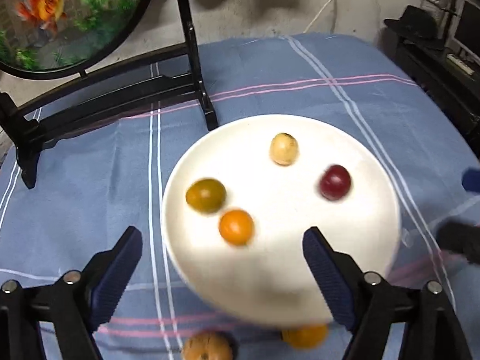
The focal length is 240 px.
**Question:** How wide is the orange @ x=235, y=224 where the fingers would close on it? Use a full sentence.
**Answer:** From the image, the width of the orange @ x=235, y=224 is estimated at 3.4 centimeters.

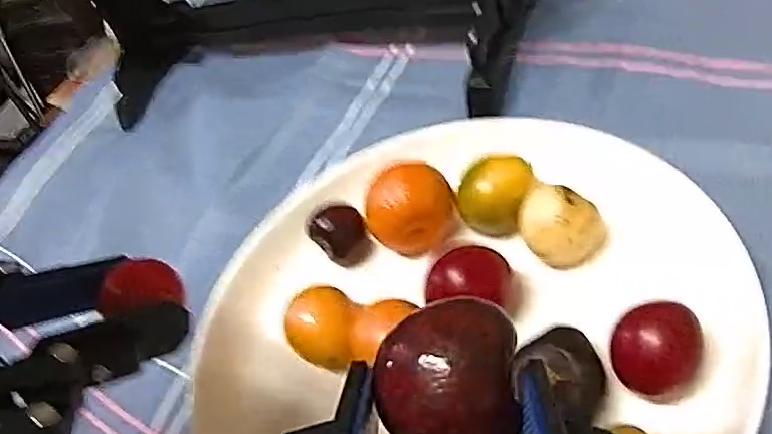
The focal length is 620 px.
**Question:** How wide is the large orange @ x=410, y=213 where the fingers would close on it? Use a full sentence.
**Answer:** From the image, the width of the large orange @ x=410, y=213 is estimated at 4.5 centimeters.

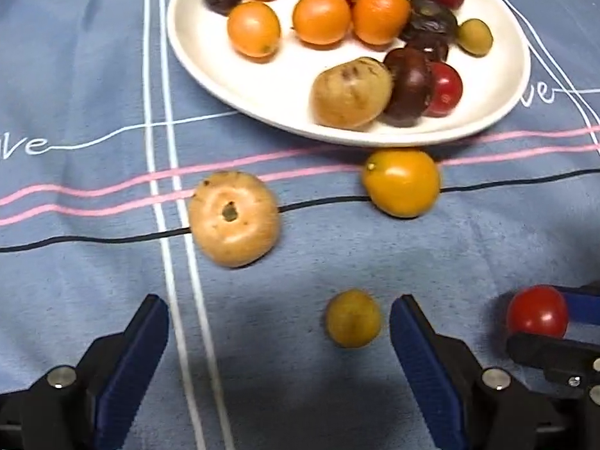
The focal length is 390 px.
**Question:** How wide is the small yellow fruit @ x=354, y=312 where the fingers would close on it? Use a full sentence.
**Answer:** From the image, the width of the small yellow fruit @ x=354, y=312 is estimated at 2.6 centimeters.

